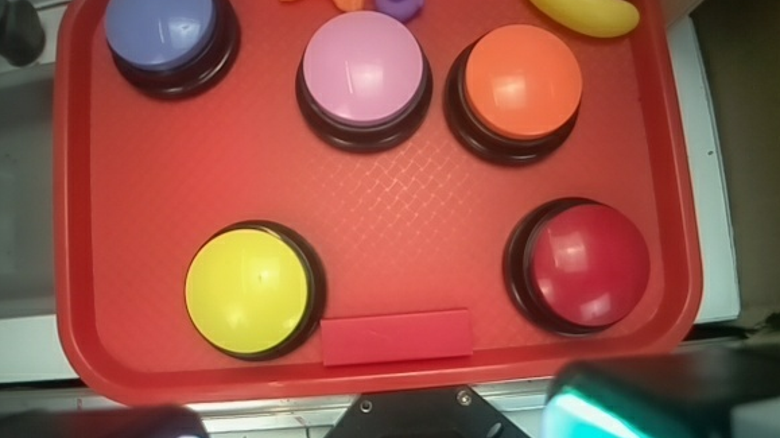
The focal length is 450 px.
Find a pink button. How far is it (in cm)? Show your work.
Pixel: (363, 69)
Edges: (306, 50), (422, 93)
Size in the image = sqrt((422 - 306)**2 + (93 - 50)**2) = 124 px
True size ~ 7.3 cm
Depth = focal length * true size / size in the image = 450 * 7.3 / 124 = 26.5 cm
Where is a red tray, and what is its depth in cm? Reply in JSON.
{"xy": [112, 210], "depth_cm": 28.1}
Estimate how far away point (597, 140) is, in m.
0.29
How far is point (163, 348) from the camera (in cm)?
27.8
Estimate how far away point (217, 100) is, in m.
0.29
